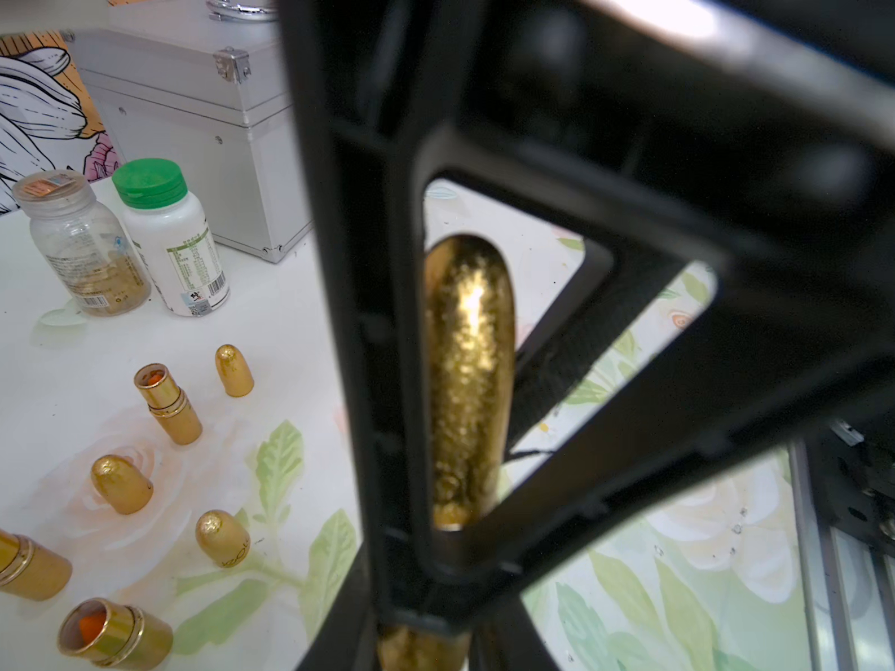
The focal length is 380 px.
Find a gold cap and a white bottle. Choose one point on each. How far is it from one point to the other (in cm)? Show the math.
Gold cap: at (233, 367), depth ≈ 25.9 cm
White bottle: at (165, 221), depth ≈ 26.3 cm
Difference across the image ≈ 10.6 cm
Depth difference = 26.3 − 25.9 = 0.4 cm
Straight-line distance = √(difference across the image² + depth difference²) = √(10.6² + 0.4²) = 10.6 cm
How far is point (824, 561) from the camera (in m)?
0.243
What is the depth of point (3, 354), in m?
0.280
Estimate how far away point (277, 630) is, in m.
0.193
